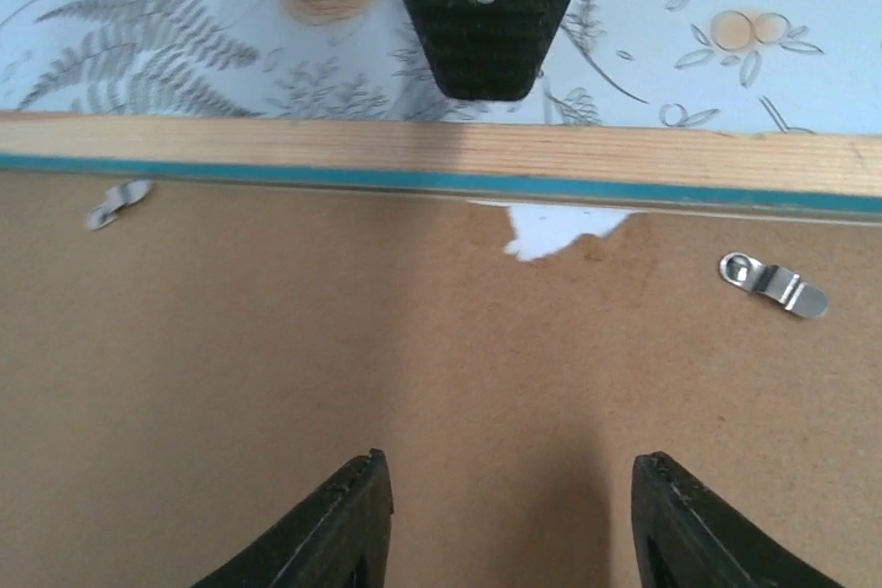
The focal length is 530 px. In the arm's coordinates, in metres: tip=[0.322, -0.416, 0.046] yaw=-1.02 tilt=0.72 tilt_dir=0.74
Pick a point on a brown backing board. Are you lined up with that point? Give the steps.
Brown backing board: at (275, 330)
Going straight down, the gripper lands at: (528, 475)
Offset right in the picture ≈ -0.066 m
Offset up in the picture ≈ 0.036 m
Picture right, in the arm's axes = (cos(yaw), sin(yaw)) = (cos(-1.02), sin(-1.02)) = (0.523, -0.852)
Picture up, in the arm's axes = (-sin(yaw), cos(yaw)) = (0.852, 0.523)
Move = offset right × picture right + offset up × picture up = -0.066 × (0.523, -0.852) + 0.036 × (0.852, 0.523) = (-0.004, 0.075) m
Target = tip + move = (0.322, -0.416) + (-0.004, 0.075) = (0.318, -0.341) m
Length of the move = √((-0.004)² + 0.075²) = 0.075 m
Lined up (within 0.02 m)? 0.075 ≥ 0.02, so no
